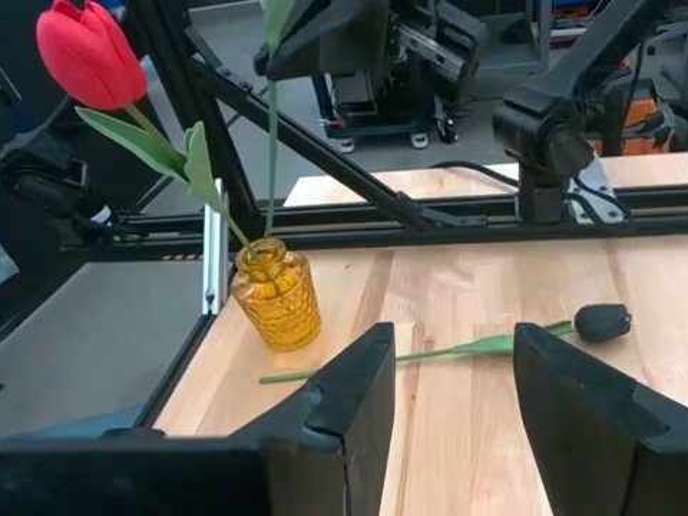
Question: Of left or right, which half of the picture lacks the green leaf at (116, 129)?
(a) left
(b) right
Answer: (b) right

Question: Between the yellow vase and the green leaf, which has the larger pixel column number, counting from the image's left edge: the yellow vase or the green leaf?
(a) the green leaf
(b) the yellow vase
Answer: (b) the yellow vase

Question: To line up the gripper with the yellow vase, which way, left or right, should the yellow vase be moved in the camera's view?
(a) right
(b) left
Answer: (a) right

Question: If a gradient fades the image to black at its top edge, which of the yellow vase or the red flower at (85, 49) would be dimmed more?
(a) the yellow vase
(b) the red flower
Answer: (b) the red flower

